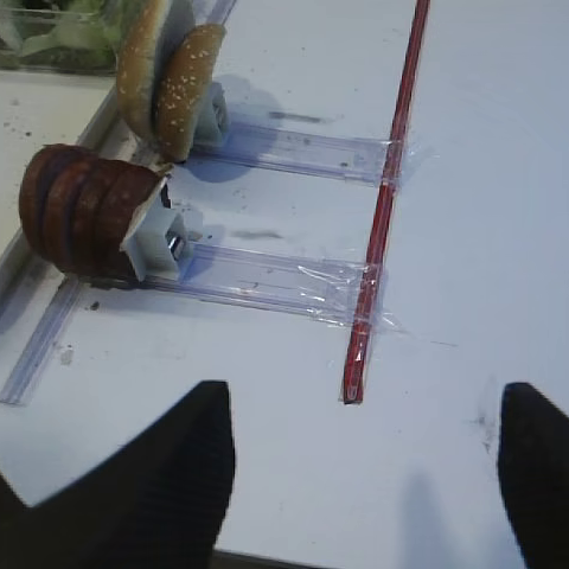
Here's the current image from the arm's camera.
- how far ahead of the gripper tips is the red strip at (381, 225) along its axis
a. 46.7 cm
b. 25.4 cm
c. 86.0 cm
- b
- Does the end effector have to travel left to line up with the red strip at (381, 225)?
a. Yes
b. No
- b
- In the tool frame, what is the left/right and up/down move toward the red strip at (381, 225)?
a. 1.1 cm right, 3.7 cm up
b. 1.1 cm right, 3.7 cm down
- b
